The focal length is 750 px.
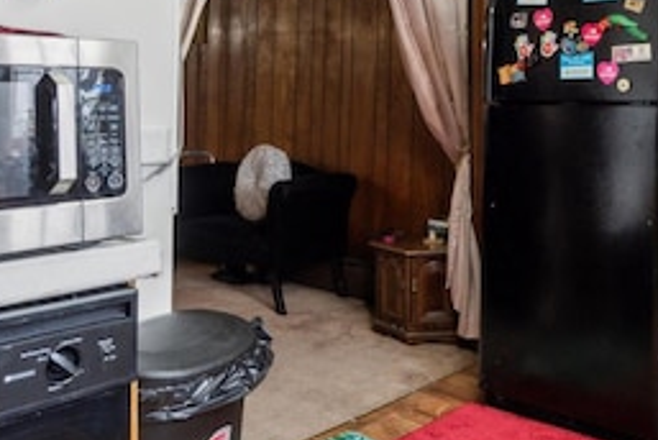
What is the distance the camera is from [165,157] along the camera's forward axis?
6.75ft

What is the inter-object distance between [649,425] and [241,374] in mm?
1502

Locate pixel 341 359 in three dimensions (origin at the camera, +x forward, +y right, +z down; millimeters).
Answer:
(3643, 83, 622)

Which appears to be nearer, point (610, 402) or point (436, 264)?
point (610, 402)

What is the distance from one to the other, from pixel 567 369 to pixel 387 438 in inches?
26.9

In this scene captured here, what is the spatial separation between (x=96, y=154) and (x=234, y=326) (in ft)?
2.52

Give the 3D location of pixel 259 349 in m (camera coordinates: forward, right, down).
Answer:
(1.87, -0.15, 0.29)

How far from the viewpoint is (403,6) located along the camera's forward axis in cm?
317

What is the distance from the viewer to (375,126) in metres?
4.70

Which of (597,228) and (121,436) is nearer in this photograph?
(121,436)

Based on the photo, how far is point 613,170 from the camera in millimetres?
2483

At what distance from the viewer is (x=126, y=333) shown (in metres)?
1.30

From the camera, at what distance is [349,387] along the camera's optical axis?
3.30 metres

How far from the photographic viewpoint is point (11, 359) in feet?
3.88

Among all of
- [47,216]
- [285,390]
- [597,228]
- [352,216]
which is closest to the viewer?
[47,216]

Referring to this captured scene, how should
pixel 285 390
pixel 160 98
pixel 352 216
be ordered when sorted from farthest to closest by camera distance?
pixel 352 216
pixel 285 390
pixel 160 98

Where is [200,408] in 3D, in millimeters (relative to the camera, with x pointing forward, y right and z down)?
(1724, -255, 382)

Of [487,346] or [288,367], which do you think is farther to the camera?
[288,367]

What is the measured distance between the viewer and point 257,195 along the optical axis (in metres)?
4.66

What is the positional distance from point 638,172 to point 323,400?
1543 millimetres

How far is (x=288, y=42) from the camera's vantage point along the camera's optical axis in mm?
5209

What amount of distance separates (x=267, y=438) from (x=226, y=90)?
3.41 meters

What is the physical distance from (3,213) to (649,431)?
219 cm
